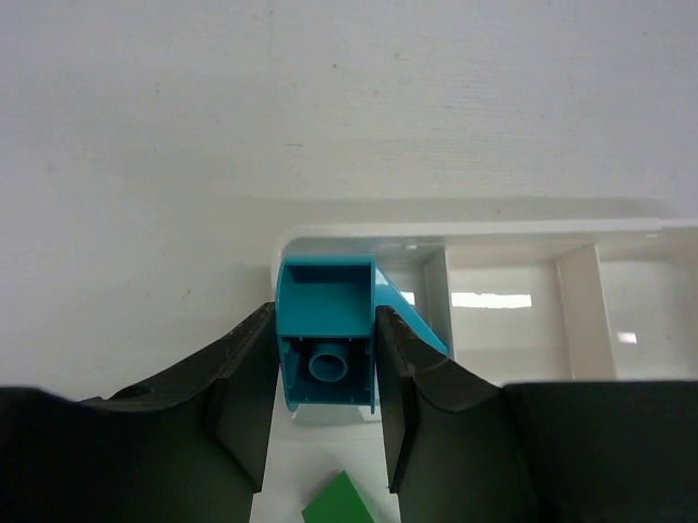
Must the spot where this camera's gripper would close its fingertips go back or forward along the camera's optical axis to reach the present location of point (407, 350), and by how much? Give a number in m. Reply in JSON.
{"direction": "back", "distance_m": 0.050}

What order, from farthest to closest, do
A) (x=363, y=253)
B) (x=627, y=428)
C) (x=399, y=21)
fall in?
(x=399, y=21)
(x=363, y=253)
(x=627, y=428)

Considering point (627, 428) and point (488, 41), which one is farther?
point (488, 41)

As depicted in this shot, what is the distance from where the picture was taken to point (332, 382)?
0.501ft

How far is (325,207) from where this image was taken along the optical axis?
0.269 m

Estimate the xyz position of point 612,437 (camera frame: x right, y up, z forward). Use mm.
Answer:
(19, -12, 31)

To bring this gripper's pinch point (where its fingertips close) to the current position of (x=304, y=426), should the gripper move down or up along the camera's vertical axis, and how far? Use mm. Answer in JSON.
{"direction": "down", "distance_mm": 75}

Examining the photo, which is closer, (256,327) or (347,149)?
(256,327)

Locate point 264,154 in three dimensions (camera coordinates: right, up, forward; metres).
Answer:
(-0.055, 0.072, 0.272)

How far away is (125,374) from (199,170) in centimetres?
12.8

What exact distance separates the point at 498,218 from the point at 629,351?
0.118 meters

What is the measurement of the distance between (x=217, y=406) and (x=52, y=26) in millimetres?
319

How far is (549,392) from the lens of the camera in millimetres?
33

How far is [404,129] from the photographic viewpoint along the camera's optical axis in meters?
0.284

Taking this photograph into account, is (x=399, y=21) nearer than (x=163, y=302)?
No

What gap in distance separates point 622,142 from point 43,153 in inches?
15.10

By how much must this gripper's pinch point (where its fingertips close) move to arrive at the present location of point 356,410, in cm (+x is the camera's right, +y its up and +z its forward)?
(0.9, -6.7, 9.9)

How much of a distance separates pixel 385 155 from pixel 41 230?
0.703ft

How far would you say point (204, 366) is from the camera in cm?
9.0

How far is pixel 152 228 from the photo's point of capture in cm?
25.7

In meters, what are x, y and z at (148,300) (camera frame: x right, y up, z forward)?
(-0.119, -0.019, 0.249)

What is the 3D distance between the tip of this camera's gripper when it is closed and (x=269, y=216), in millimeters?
133

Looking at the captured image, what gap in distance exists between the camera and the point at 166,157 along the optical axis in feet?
0.872

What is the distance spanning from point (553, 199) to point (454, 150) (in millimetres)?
75

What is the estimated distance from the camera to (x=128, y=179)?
10.27 inches

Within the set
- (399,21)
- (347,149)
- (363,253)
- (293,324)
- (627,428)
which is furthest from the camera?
(399,21)

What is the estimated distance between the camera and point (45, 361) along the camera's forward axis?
23.7 cm
